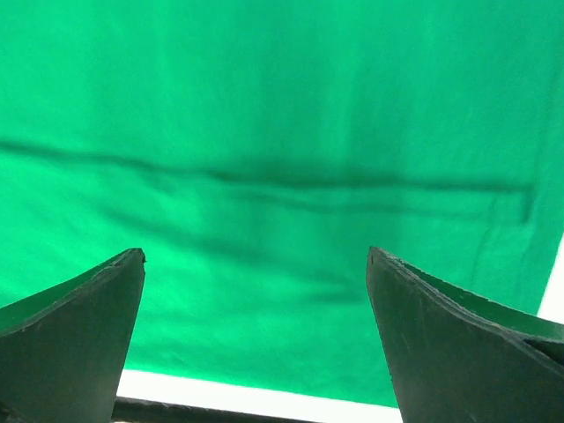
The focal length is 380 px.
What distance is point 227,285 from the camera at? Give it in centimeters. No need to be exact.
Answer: 20 cm.
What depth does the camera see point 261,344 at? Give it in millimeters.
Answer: 205 mm.
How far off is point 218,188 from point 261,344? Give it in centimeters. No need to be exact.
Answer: 9 cm.
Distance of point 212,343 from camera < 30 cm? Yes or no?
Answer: Yes.
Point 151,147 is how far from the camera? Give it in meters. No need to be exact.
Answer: 0.18 m.
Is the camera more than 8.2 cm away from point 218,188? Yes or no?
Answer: Yes.
